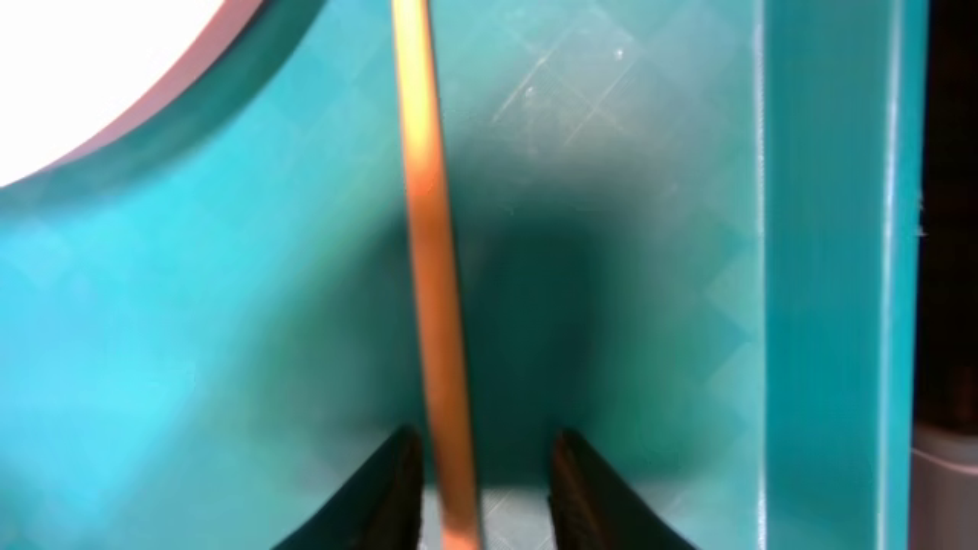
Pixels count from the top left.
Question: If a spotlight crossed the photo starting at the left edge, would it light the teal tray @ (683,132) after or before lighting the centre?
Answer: after

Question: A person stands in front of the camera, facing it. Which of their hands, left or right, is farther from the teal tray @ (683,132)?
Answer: right

